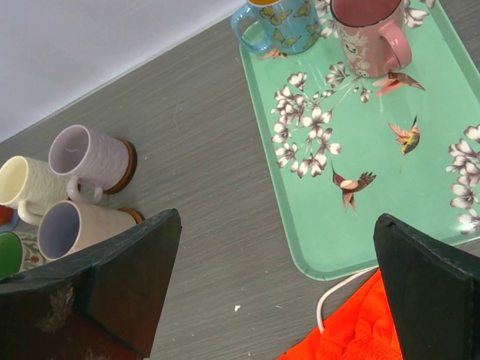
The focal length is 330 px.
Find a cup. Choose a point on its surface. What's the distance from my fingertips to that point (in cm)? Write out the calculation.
Where the fingertips would meet: pixel (275, 219), depth ≈ 14.9 cm
Cup: pixel (366, 9), depth ≈ 41.4 cm
Ahead = object depth - fingertip depth = 41.4 - 14.9 = 26.5 cm
Right of the fingertips ≈ 10.9 cm
Down from the fingertips ≈ -23.0 cm
Straight-line distance = √(ahead² + right² + down²) = √(26.5² + 10.9² + (-23.0)²) = 36.7 cm
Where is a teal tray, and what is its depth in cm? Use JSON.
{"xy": [464, 192], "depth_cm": 41.1}
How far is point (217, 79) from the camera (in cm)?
60.2
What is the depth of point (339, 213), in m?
0.460
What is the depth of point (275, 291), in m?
0.467
